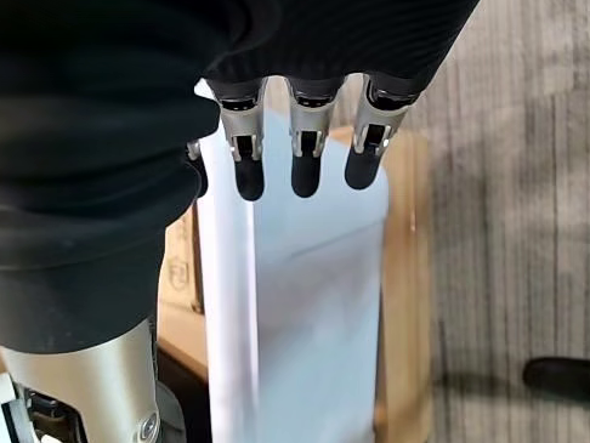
[INFO] distance camera to the point at [535, 145]: 53.8 cm
[INFO] the point at [362, 6] depth value: 7.1 cm
[INFO] less depth (the point at [424, 363] vs the point at [233, 49]): The point at [233, 49]
[INFO] lens-to-point at [540, 104] distance: 53.6 cm
[INFO] the point at [392, 180] range from camera: 49.6 cm
